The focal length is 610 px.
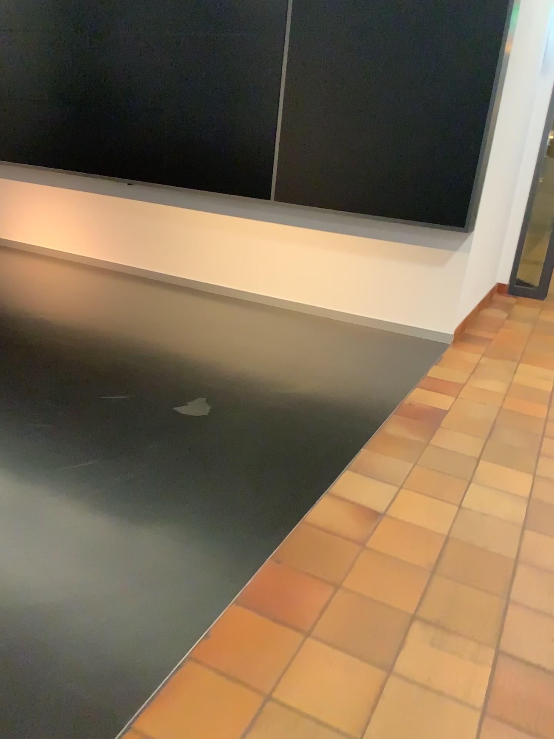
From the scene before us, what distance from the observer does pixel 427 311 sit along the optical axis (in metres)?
4.75

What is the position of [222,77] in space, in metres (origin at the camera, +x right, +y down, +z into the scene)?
(-0.42, -2.21, 4.77)

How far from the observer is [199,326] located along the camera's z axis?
4.55m

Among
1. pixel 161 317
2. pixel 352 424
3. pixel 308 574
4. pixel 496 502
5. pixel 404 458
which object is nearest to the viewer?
pixel 308 574

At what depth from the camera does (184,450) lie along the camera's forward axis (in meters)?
2.74

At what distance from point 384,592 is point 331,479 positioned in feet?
2.30

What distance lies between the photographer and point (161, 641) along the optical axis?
5.55 ft

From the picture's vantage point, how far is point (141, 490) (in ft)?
7.86

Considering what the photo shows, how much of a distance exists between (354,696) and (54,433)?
177 centimetres

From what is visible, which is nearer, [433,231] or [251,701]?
[251,701]

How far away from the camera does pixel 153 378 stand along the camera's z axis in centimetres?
350

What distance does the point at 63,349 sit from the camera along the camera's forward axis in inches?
151

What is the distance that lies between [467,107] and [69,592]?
12.2 feet

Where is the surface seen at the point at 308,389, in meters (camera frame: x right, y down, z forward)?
(0.19, 0.17, 3.58)

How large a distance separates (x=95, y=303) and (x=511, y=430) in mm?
3227

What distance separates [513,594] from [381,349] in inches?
99.9

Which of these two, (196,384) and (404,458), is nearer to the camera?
(404,458)

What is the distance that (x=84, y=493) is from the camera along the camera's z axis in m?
2.33

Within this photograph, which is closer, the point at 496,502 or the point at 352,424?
the point at 496,502

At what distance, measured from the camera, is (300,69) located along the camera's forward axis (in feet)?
14.6

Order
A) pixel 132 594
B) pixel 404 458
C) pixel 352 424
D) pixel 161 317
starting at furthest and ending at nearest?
pixel 161 317, pixel 352 424, pixel 404 458, pixel 132 594

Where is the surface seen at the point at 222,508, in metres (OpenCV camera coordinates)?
(-0.21, 0.56, 2.34)

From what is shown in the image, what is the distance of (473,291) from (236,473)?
9.56 ft
